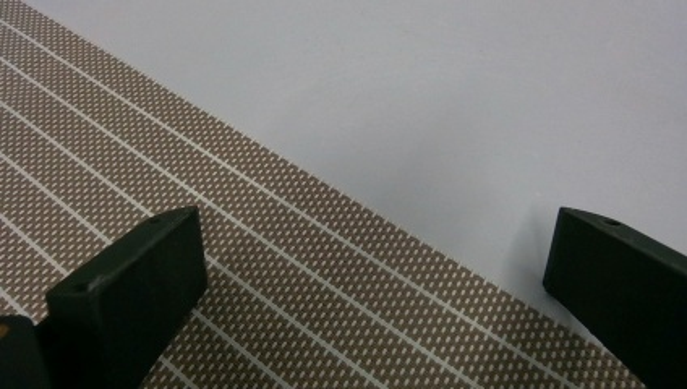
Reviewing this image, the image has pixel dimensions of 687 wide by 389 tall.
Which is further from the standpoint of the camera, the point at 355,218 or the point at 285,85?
the point at 285,85

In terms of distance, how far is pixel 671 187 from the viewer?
11.0 cm

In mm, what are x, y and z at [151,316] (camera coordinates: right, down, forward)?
(-36, 23, 65)

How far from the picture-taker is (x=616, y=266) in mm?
67

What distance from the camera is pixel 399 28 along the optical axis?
0.470 feet

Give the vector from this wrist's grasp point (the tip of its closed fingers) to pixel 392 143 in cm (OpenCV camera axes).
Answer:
(0.7, -2.5, 0.5)

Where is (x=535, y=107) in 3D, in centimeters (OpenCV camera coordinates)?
(6.8, -3.1, 12.4)

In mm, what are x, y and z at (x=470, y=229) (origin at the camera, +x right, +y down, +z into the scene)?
(38, 10, 104)

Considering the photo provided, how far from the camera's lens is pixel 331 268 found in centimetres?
9.8

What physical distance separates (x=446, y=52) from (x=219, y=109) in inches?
3.49

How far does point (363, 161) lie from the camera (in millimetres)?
115

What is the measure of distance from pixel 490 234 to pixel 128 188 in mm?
112

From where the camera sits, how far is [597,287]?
2.82 inches

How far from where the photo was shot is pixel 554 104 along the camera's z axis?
0.125 meters

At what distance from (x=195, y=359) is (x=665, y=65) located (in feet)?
0.616

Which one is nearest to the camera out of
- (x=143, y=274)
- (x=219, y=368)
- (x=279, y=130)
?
(x=143, y=274)

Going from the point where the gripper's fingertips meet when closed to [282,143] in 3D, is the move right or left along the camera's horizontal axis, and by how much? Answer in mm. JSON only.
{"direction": "left", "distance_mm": 30}

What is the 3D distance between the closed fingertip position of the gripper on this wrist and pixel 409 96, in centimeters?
4.7

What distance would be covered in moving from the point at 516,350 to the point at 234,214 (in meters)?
0.085

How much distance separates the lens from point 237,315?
9.2 centimetres

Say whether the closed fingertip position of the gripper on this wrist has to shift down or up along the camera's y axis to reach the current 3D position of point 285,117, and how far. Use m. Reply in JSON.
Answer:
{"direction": "up", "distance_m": 0.035}

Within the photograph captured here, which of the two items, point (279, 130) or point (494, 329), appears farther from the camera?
point (279, 130)

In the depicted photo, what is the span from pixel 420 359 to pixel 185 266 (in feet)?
0.198

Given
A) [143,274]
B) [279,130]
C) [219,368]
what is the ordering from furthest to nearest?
[279,130] → [219,368] → [143,274]

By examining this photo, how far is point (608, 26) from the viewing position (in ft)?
0.466

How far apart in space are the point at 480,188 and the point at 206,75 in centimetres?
10.7

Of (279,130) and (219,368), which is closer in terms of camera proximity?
(219,368)
